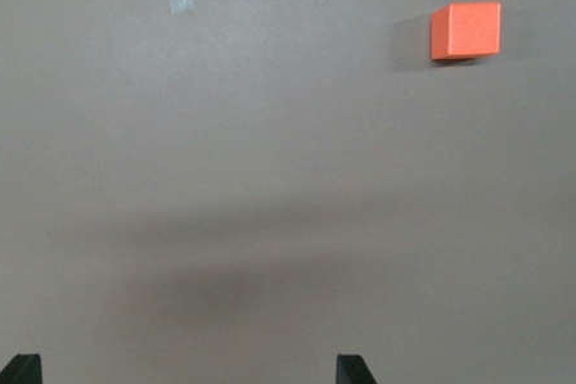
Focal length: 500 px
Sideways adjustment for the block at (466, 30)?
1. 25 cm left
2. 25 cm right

2. 25 cm right

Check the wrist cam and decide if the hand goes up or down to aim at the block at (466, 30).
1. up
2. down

1. up

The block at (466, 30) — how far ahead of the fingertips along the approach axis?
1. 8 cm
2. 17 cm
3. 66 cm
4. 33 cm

4. 33 cm

